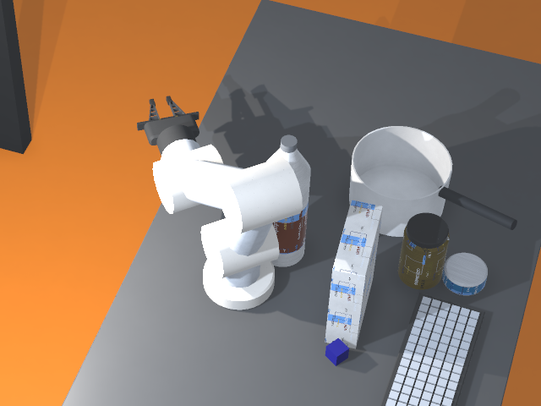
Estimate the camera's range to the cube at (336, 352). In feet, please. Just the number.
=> 8.6
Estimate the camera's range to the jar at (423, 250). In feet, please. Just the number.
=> 8.7
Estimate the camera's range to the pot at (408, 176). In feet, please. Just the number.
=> 9.6
